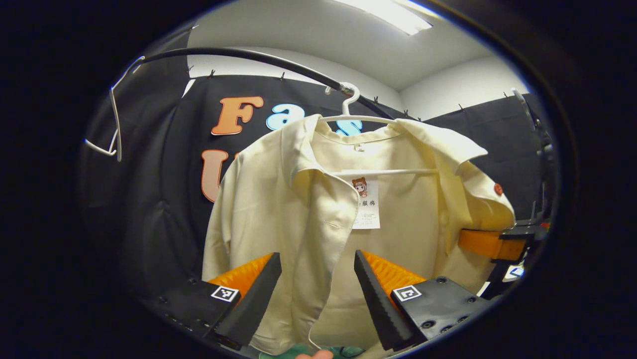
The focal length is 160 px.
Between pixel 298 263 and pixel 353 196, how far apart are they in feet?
0.36

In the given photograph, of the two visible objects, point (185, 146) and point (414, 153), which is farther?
point (185, 146)

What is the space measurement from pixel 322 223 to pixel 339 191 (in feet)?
0.12

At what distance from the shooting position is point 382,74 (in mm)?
1691

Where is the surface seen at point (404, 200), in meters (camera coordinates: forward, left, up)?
(0.179, -0.110, -0.028)

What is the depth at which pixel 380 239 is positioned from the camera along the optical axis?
0.18 meters

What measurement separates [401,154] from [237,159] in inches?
9.29

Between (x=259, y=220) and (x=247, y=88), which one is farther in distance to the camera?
(x=247, y=88)

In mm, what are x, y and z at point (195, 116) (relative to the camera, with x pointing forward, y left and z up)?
(656, 725, 435)

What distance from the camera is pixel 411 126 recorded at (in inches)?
6.90

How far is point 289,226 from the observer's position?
0.19m

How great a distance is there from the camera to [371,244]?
0.594 ft

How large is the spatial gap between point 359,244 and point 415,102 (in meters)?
2.59

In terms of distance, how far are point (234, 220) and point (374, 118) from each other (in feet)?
0.83

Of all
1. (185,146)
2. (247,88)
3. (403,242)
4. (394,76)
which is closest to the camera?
(403,242)

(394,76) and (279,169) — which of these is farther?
(394,76)

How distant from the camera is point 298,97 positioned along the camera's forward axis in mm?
851

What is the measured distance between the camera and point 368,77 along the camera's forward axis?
1.75 m

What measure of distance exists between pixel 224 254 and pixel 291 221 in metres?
0.13

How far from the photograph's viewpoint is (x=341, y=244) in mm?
137

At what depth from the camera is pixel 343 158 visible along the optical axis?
0.700ft

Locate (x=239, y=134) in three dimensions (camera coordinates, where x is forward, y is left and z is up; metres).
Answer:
(0.720, 0.404, 0.275)

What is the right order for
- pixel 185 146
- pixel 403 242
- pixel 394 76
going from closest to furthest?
pixel 403 242 → pixel 185 146 → pixel 394 76
